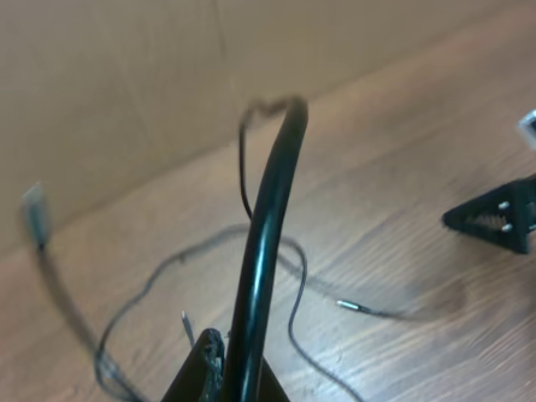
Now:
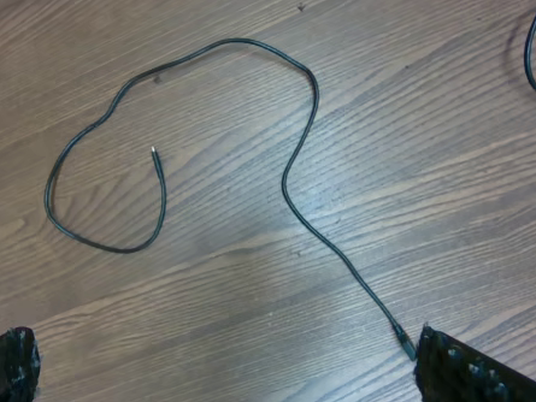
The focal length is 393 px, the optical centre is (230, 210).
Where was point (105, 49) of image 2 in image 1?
[142, 243]
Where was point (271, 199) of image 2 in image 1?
[283, 346]
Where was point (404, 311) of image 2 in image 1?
out of view
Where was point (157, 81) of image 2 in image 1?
[182, 262]
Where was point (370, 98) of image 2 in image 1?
[345, 258]
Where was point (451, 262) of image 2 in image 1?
[441, 385]
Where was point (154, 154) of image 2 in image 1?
[184, 318]
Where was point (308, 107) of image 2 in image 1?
[300, 270]
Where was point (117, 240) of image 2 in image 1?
[156, 397]
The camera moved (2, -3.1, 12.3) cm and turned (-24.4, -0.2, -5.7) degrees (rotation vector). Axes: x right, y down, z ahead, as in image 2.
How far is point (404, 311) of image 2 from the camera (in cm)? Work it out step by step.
Same point in image 1: out of view, so can't triangulate
Depth by eye ≈ 40.8 cm
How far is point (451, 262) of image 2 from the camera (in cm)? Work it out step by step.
Same point in image 1: (441, 385)
Lens distortion: small
Without the rotation = (441, 385) rotated by (24.4, 0.2, 5.7) degrees = (414, 225)
Parallax in x = 414 - 451 = -37 px
Pixels from centre = 414 - 230 = 184 px
Depth = (focal length · move right - pixels from centre · move ahead) / parallax = (393 · 2 - 184 · 12.3) / (-37) = (786 - 2263.2) / (-37) = -1477.2 / (-37) = 39.9 cm
